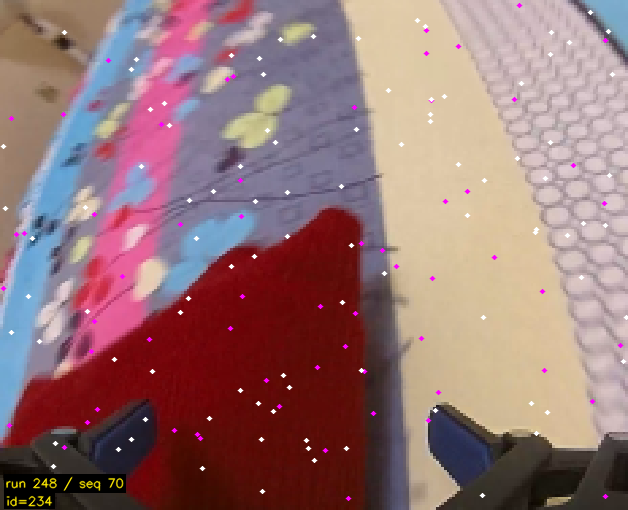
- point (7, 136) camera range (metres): 1.410
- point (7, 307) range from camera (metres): 0.502
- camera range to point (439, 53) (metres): 0.329
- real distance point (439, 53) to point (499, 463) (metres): 0.329
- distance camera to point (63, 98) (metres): 1.708
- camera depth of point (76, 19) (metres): 1.557
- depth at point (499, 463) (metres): 0.076
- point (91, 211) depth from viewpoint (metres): 0.493
